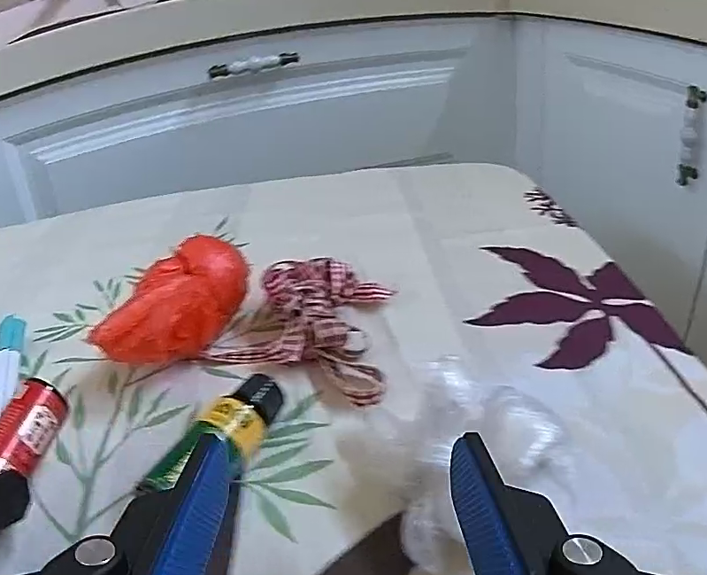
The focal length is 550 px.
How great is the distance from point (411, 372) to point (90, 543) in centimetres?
17.4

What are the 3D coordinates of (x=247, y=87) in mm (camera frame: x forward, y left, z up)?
(673, 137, 263)

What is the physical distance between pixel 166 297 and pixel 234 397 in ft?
0.17

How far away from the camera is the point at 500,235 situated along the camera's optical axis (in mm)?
339

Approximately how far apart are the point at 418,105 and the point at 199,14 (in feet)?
1.12

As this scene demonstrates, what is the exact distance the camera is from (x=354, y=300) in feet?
0.91

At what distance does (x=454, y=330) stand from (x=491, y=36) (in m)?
0.67

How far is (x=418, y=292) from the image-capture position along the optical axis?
28.7 centimetres

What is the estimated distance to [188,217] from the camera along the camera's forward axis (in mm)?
411

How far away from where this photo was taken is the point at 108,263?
0.35m

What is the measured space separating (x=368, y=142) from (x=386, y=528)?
0.67 metres

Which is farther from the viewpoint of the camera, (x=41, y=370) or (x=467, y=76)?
(x=467, y=76)

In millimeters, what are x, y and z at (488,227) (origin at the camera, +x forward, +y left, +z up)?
(351, -89, 40)

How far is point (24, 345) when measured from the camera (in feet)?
0.90

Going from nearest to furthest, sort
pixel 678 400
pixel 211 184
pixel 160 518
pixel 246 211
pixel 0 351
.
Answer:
pixel 160 518 < pixel 678 400 < pixel 0 351 < pixel 246 211 < pixel 211 184

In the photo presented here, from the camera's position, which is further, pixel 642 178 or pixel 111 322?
pixel 642 178

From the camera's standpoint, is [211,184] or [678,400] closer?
[678,400]

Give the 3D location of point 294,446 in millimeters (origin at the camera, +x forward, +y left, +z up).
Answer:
(201, 22, -60)

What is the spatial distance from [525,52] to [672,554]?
78.8cm

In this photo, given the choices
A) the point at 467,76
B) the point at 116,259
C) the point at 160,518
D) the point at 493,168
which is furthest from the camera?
the point at 467,76

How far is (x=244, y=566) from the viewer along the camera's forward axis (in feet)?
0.51

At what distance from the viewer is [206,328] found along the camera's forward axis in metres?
0.24

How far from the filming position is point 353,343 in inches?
9.90
